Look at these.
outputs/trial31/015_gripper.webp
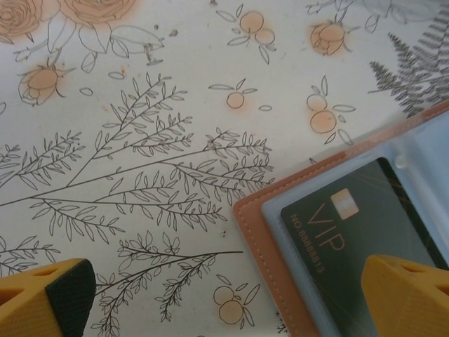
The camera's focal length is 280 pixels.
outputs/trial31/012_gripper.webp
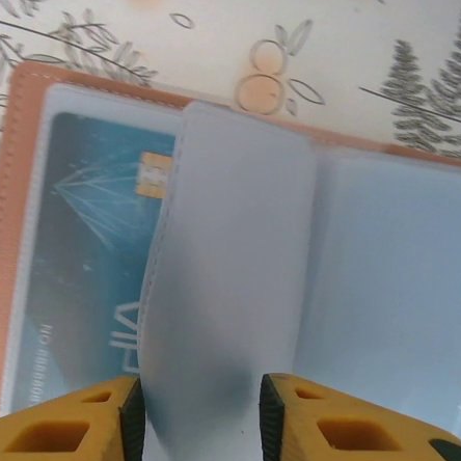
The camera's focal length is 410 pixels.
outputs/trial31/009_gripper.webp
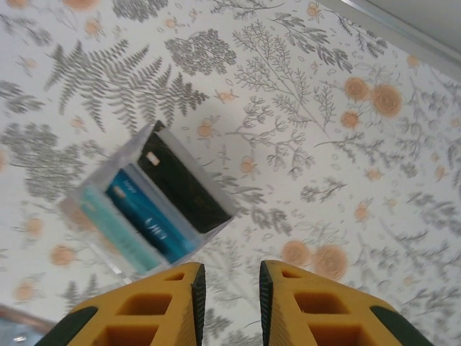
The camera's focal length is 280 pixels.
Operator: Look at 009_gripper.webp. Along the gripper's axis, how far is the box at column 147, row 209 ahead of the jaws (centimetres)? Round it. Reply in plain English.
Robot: Something like 12 centimeters.
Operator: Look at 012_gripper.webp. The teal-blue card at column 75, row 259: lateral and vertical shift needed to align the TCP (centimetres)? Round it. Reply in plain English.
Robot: It needs 3 centimeters to the left and 2 centimeters up.
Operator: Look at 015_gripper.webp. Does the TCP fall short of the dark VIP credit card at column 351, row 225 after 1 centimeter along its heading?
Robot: yes
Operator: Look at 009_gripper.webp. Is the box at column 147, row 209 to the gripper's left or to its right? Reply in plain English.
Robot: Left, that's it.
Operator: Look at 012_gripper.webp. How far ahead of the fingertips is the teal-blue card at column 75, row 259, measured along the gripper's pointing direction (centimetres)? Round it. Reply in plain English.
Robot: 3 centimeters more.
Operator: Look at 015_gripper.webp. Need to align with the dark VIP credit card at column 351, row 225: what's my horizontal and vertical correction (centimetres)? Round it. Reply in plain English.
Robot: Move the gripper 5 centimeters to the right and 0 centimeters up.
